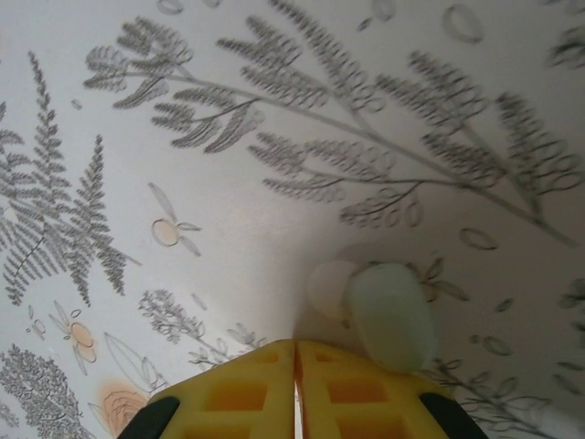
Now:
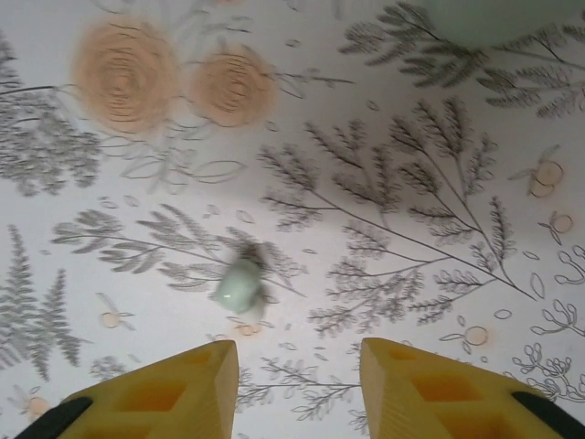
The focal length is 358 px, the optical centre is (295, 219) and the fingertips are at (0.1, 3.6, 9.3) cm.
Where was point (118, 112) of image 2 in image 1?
out of view
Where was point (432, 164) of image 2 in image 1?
out of view
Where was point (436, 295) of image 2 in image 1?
out of view
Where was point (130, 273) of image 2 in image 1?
[200, 151]
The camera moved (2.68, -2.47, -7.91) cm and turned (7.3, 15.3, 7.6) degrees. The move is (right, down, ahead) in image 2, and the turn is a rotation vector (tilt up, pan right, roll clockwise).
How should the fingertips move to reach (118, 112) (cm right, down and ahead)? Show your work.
Match in image 1: out of view, so can't triangulate
Estimated depth ≈ 13.8 cm
Right of the camera = (x - centre x) × depth / focal length = (118 - 295) × 13.8 / 358 = -6.8 cm
Down from the camera = (y - centre y) × depth / focal length = (112 - 219) × 13.8 / 358 = -4.1 cm
Offset = (right, down, depth) - fingertips = (-6.8, -4.1, 13.8) - (0.1, 3.6, 9.3) = (-6.9, -7.7, 4.5) cm
Would closing now pinch that exact spot? no
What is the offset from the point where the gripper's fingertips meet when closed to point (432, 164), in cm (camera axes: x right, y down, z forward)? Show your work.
Match in image 1: out of view, so can't triangulate
Estimated depth ≈ 13.2 cm
Right of the camera = (x - centre x) × depth / focal length = (432 - 295) × 13.2 / 358 = 5.1 cm
Down from the camera = (y - centre y) × depth / focal length = (164 - 219) × 13.2 / 358 = -2.0 cm
Offset = (right, down, depth) - fingertips = (5.1, -2.0, 13.2) - (0.1, 3.6, 9.3) = (5.0, -5.6, 3.9) cm
Would closing now pinch that exact spot? no
